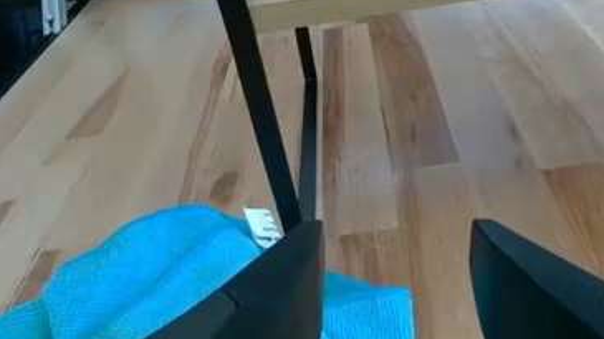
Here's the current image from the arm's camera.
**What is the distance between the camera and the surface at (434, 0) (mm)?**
The surface at (434, 0) sits about 197mm away.

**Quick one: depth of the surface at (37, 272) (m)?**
The surface at (37, 272) sits about 0.338m away.

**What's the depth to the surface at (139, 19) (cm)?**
Somewhere near 64.4cm.

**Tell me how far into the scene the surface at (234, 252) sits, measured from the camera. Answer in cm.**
Approximately 26.7cm.

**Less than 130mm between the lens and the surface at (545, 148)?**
nope

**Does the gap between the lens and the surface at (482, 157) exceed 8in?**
yep

